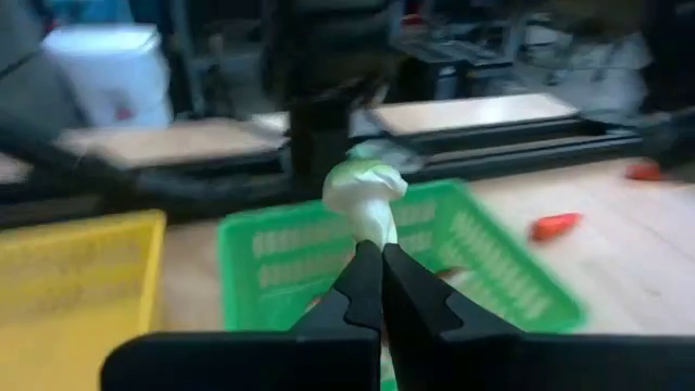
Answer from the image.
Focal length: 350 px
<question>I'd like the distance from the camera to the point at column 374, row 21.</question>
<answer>around 0.217 metres</answer>
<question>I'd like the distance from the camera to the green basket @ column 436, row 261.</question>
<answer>around 0.242 metres</answer>
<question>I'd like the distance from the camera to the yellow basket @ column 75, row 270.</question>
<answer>around 0.195 metres</answer>
